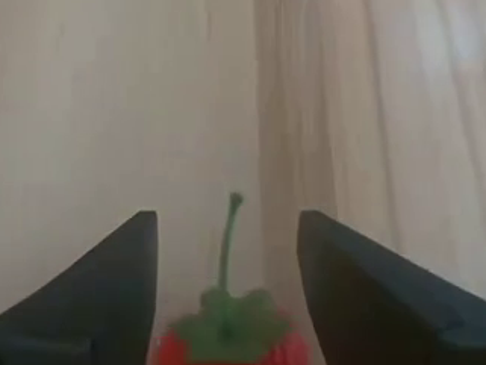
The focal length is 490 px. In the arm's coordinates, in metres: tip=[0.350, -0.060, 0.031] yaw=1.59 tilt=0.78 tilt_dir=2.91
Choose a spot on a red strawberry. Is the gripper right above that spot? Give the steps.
Red strawberry: pixel (227, 352)
Spot straight below the gripper: (189, 257)
Error right in the image: about 0.007 m
Error up in the image: about -0.026 m
Image right, in the arm's axes = (cos(yaw), sin(yaw)) = (cos(1.59), sin(1.59)) = (-0.019, 1.000)
Image up, in the arm's axes = (-sin(yaw), cos(yaw)) = (-1.000, -0.019)
Move = error right * image right + error up * image up = 0.007 * (-0.019, 1.000) + (-0.026) * (-1.000, -0.019) = (0.026, 0.007) m
Target = tip + move = (0.350, -0.060) + (0.026, 0.007) = (0.376, -0.053) m
Length of the move = sqrt(0.026^2 + 0.007^2) = 0.027 m
Lined up (within 0.02 m)? 0.027 >= 0.02, so no
